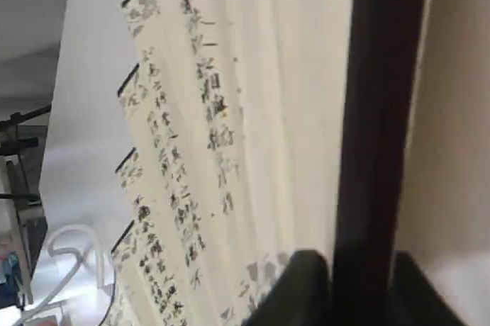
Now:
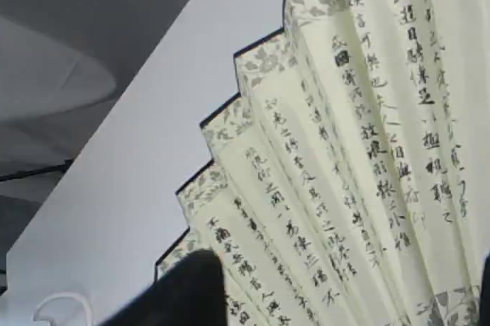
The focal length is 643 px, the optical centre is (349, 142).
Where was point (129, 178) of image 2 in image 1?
[92, 98]
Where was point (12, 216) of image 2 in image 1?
hidden
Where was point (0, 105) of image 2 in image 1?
[27, 37]
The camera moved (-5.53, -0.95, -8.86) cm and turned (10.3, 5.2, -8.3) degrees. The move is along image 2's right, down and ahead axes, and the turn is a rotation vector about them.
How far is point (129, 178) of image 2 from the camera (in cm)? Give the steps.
Match in image 1: (92, 98)
Lens distortion: small
With the camera's turn undone = (92, 98) rotated by (-10.3, -5.2, 8.3) degrees = (23, 172)
Disparity in x = 23 − 129 = -106 px
Pixels from centre = 23 − 349 = -326 px
Depth = (focal length × move right − pixels from centre × move ahead) / disparity = (643 × (-5.53) − (-326) × (-8.86)) / (-106) = (-3555.79 − 2888.36) / (-106) = -6444.15 / (-106) = 60.8 cm
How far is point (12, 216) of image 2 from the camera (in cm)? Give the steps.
Match in image 1: hidden, so can't triangulate
Estimated depth ≈ 283.8 cm
